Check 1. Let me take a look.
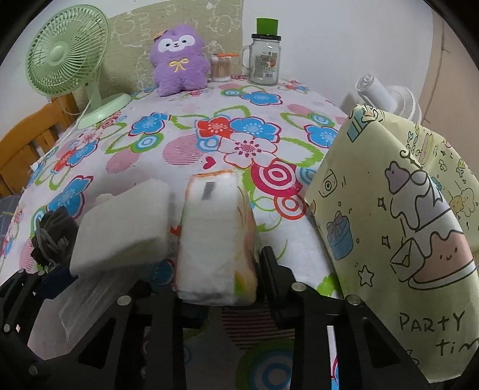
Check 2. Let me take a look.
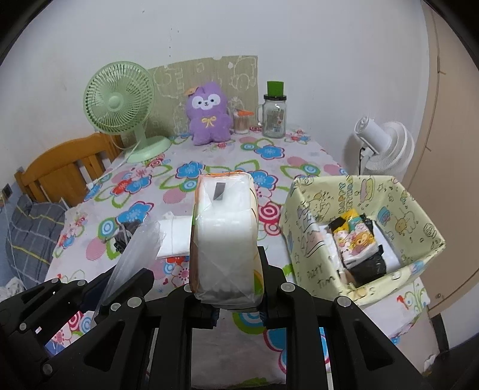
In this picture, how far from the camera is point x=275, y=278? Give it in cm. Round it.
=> 9
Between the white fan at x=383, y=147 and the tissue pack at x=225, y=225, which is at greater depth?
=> white fan
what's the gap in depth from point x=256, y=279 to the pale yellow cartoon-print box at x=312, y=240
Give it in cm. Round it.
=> 10
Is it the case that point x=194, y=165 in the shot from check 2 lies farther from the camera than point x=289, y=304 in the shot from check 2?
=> yes
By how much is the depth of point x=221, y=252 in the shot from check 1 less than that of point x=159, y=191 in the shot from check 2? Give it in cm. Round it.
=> 33
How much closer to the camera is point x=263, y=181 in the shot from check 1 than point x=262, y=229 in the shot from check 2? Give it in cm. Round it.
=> 12
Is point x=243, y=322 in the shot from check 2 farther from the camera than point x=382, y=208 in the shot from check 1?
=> yes
